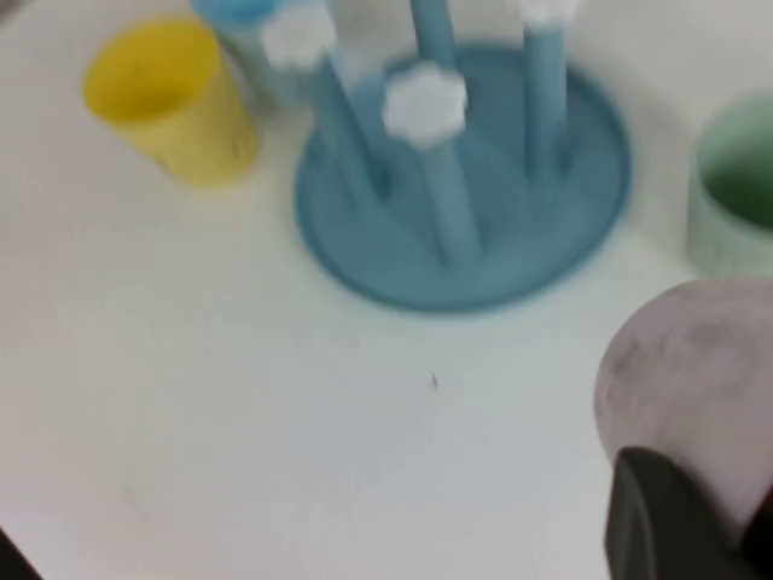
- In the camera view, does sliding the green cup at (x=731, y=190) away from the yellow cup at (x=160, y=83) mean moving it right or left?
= right
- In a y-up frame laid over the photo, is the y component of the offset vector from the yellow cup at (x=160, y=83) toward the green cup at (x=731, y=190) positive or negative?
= negative
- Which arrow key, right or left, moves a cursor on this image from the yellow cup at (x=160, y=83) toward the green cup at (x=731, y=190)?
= right
